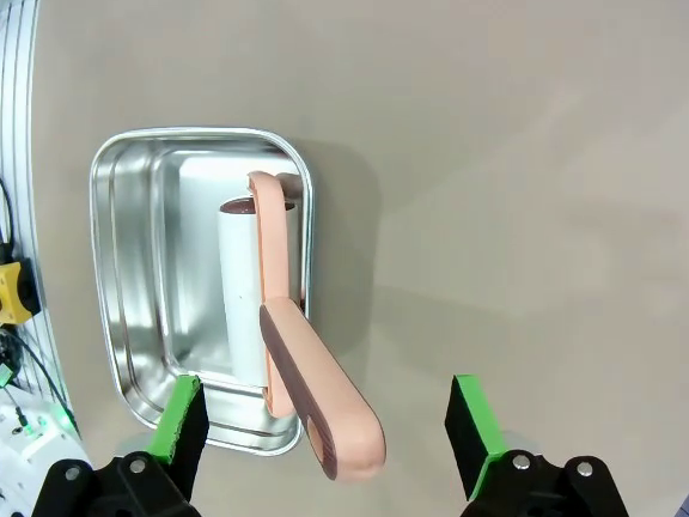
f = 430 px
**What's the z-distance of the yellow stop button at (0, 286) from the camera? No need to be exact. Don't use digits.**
four hundred thirty-two millimetres

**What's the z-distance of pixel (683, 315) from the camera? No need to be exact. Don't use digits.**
two hundred thirty millimetres

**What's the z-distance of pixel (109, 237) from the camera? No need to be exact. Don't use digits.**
two hundred twenty-six millimetres

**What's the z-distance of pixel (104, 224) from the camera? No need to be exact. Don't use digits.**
two hundred twenty-one millimetres

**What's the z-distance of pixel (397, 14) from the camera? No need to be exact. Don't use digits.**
two hundred fourteen millimetres

